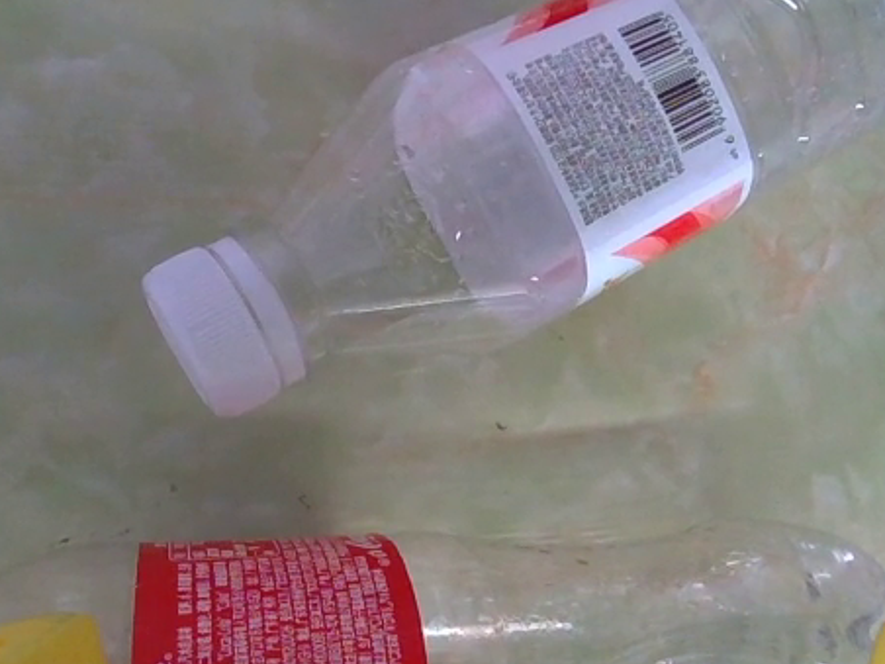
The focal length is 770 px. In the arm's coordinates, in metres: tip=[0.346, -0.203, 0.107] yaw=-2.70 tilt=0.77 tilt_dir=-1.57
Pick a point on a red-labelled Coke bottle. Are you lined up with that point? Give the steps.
Red-labelled Coke bottle: at (437, 663)
Where the gripper would land if it went straight down: (393, 576)
Offset right in the picture ≈ 0.006 m
Offset up in the picture ≈ -0.013 m
Picture right, in the arm's axes = (cos(yaw), sin(yaw)) = (cos(-2.70), sin(-2.70)) = (-0.904, -0.427)
Picture up, in the arm's axes = (-sin(yaw), cos(yaw)) = (0.427, -0.904)
Move = offset right × picture right + offset up × picture up = 0.006 × (-0.904, -0.427) + (-0.013) × (0.427, -0.904) = (-0.011, 0.009) m
New position = tip + move = (0.346, -0.203) + (-0.011, 0.009) = (0.335, -0.194) m
Length of the move = √((-0.011)² + 0.009²) = 0.014 m
Lined up (within 0.02 m)? 0.014 < 0.02, so yes
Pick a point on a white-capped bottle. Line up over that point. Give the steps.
White-capped bottle: at (594, 153)
Where the gripper would land if it went straight down: (393, 576)
Offset right in the picture ≈ 0.034 m
Offset up in the picture ≈ 0.080 m
Picture right, in the arm's axes = (cos(yaw), sin(yaw)) = (cos(-2.70), sin(-2.70)) = (-0.904, -0.427)
Picture up, in the arm's axes = (-sin(yaw), cos(yaw)) = (0.427, -0.904)
Move = offset right × picture right + offset up × picture up = 0.034 × (-0.904, -0.427) + 0.080 × (0.427, -0.904) = (0.003, -0.087) m
New position = tip + move = (0.346, -0.203) + (0.003, -0.087) = (0.349, -0.290) m
Length of the move = √(0.003² + (-0.087)²) = 0.087 m
Lined up already (within 0.02 m)? 0.087 ≥ 0.02, so no
